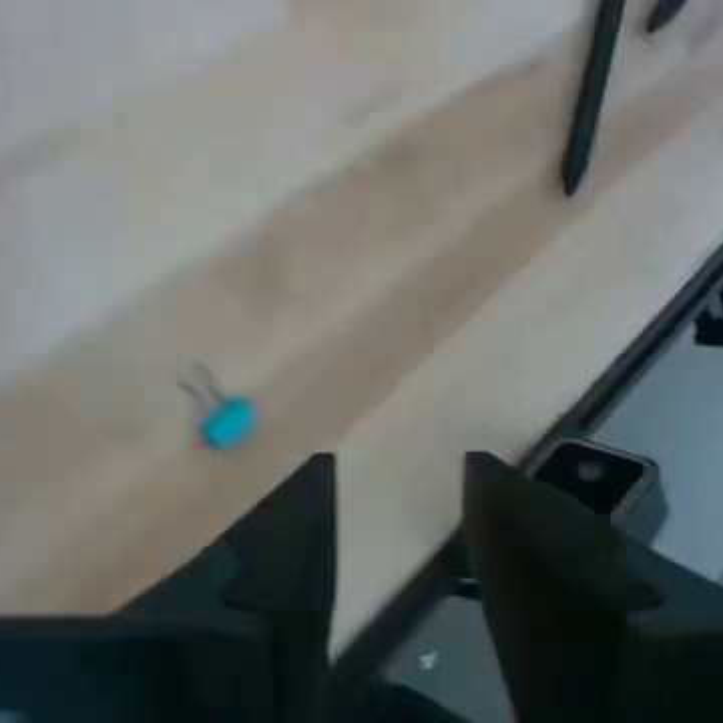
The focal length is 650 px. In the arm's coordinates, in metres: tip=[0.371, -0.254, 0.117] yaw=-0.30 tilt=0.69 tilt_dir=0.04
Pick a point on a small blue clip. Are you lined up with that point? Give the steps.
Small blue clip: at (227, 424)
Spot straight below the gripper: (166, 398)
Gap right in the picture ≈ 0.016 m
Gap up in the picture ≈ -0.009 m
Picture right, in the arm's axes = (cos(yaw), sin(yaw)) = (cos(-0.30), sin(-0.30)) = (0.955, -0.296)
Picture up, in the arm's axes = (-sin(yaw), cos(yaw)) = (0.296, 0.955)
Move = gap right × picture right + gap up × picture up = 0.016 × (0.955, -0.296) + (-0.009) × (0.296, 0.955) = (0.013, -0.013) m
Target = tip + move = (0.371, -0.254) + (0.013, -0.013) = (0.384, -0.267) m
Distance to move = √(0.013² + (-0.013)²) = 0.018 m
Lined up (within 0.02 m)? 0.018 < 0.02, so yes
